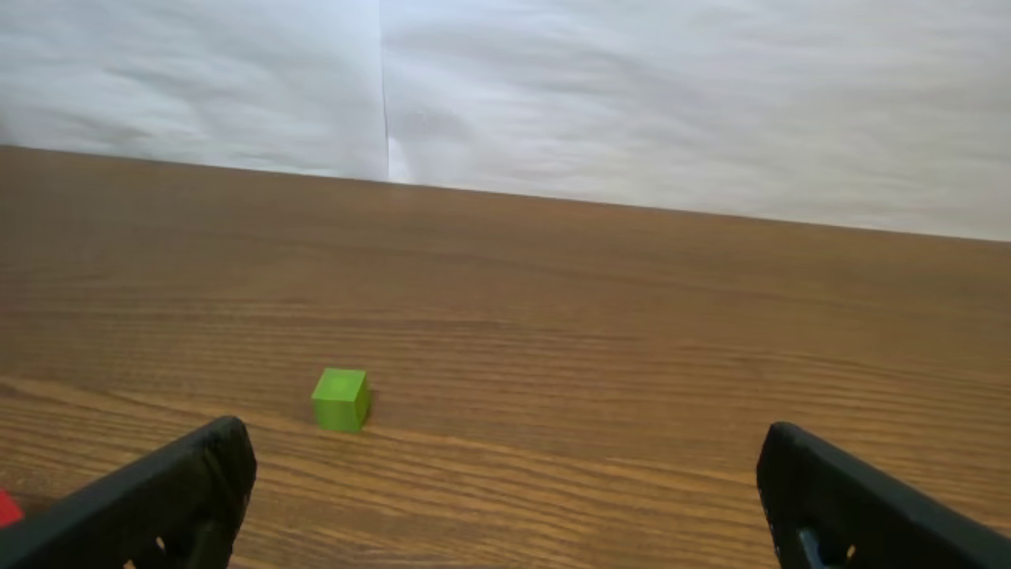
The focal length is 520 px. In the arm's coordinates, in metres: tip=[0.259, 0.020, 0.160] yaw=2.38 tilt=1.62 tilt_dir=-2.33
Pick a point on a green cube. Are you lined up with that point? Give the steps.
Green cube: at (342, 400)
Spot straight below the gripper: below the image
Offset right in the image: about -0.102 m
Offset up in the image: about 0.150 m
Image right, in the arm's axes = (cos(yaw), sin(yaw)) = (cos(2.38), sin(2.38)) = (-0.724, 0.690)
Image up, in the arm's axes = (-sin(yaw), cos(yaw)) = (-0.690, -0.724)
Move = offset right * image right + offset up * image up = -0.102 * (-0.724, 0.690) + 0.150 * (-0.690, -0.724) = (-0.030, -0.179) m
Goal = tip + move = (0.259, 0.020) + (-0.030, -0.179) = (0.229, -0.159) m
Distance to move = sqrt((-0.030)^2 + (-0.179)^2) = 0.181 m
Lined up (within 0.02 m)? 0.181 >= 0.02, so no
